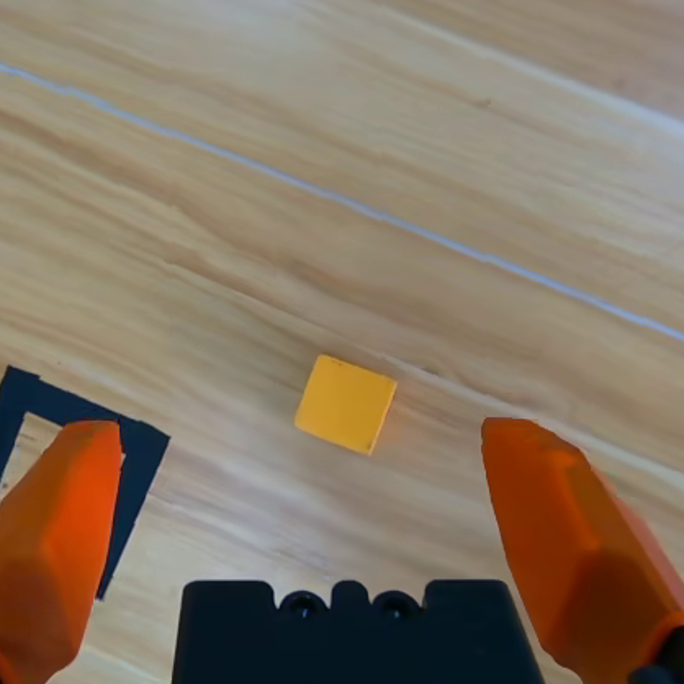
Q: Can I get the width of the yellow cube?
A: Approx. 41 millimetres
